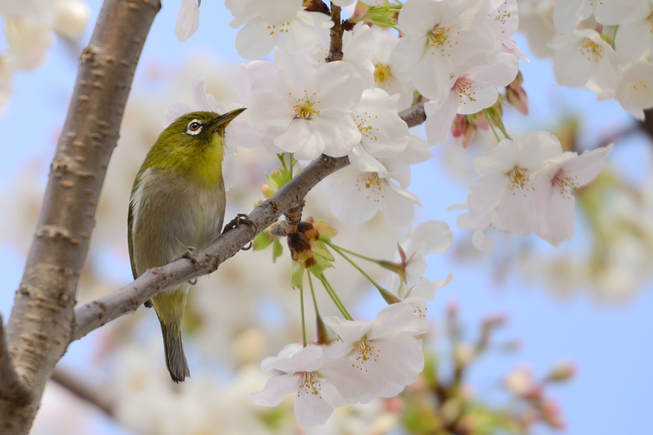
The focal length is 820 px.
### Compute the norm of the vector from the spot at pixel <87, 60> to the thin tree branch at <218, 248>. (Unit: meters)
Around 0.080 m

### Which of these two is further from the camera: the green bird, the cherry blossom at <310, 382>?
The green bird

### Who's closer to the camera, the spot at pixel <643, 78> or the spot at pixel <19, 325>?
The spot at pixel <19, 325>

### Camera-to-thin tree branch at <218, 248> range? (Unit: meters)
Around 0.272 m

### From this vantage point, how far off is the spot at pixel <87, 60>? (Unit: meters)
Around 0.281 m

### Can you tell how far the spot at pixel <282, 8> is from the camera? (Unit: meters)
Around 0.246 m

